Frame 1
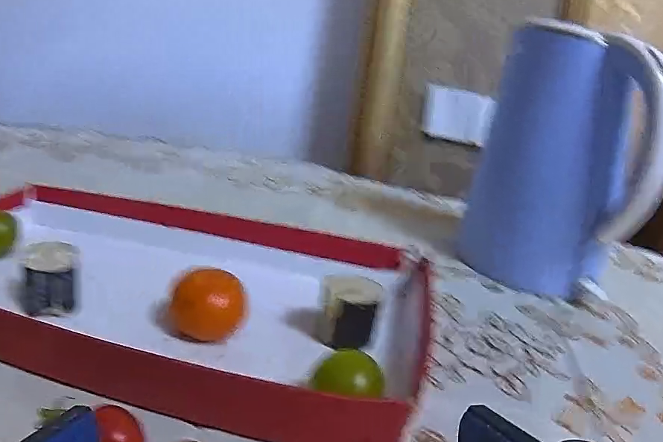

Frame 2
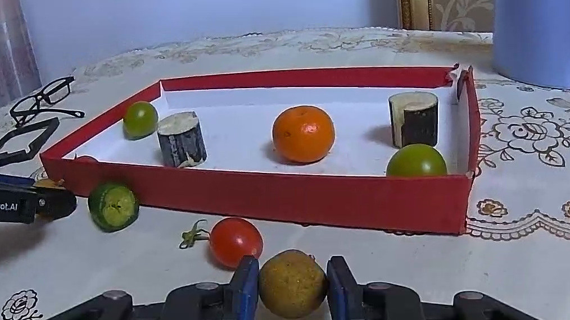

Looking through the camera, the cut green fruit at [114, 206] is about 251 mm away.
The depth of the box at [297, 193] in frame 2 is 220 mm.
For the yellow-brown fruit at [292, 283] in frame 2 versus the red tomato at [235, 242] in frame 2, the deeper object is the red tomato.
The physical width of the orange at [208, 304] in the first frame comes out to 44 mm.
